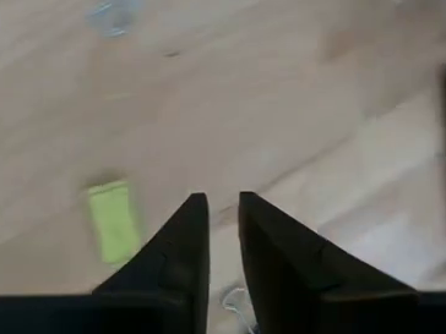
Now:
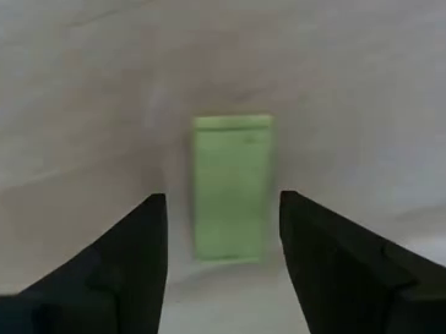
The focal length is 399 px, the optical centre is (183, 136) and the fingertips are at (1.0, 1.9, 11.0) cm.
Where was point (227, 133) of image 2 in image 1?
[103, 194]
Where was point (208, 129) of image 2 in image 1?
[96, 192]
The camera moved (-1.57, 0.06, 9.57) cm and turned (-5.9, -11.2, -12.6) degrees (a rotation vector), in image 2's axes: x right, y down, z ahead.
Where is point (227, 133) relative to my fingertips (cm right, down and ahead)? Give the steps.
In image 1: (103, 194)
Lens distortion: small
With the camera's turn undone = (103, 194) rotated by (5.9, 11.2, 12.6) degrees = (176, 142)
Parallax in x = 176 − 227 = -51 px
Pixels from centre = 176 − 183 = -7 px
Depth = (focal length × move right − pixels from centre × move ahead) ÷ parallax = (399 × (-1.57) − (-7) × 9.57) ÷ (-51) = (-626.43 − (-66.99)) ÷ (-51) = -559.44 ÷ (-51) = 11.0 cm
Right of the camera = (x − centre x) × depth ÷ focal length = (227 − 183) × 11.0 ÷ 399 = 1.2 cm
Down from the camera = (y − centre y) × depth ÷ focal length = (133 − 136) × 11.0 ÷ 399 = -0.1 cm
From the fingertips = (right, down, depth) − fingertips = (1.2, -0.1, 11.0) − (1.0, 1.9, 11.0) = (0.2, -2.0, 0.0) cm
Between the fingers? no
